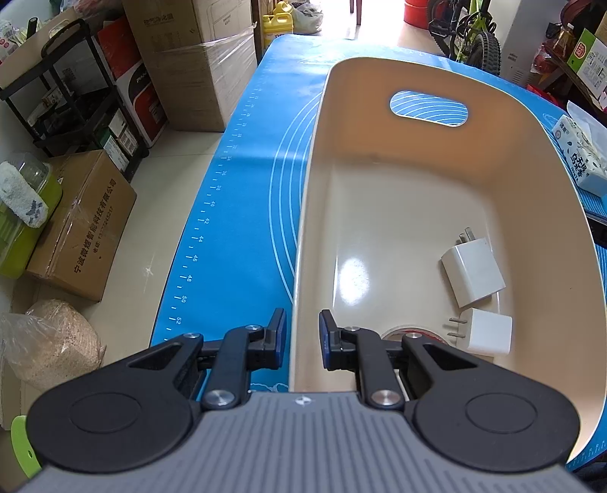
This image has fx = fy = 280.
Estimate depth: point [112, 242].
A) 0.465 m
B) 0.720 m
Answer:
B) 0.720 m
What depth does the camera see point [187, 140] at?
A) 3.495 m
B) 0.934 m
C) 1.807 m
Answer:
B) 0.934 m
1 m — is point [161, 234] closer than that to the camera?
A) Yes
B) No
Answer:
A) Yes
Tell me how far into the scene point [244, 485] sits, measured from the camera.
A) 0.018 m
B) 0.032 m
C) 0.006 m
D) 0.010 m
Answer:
B) 0.032 m
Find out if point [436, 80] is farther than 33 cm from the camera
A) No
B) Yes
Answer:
A) No
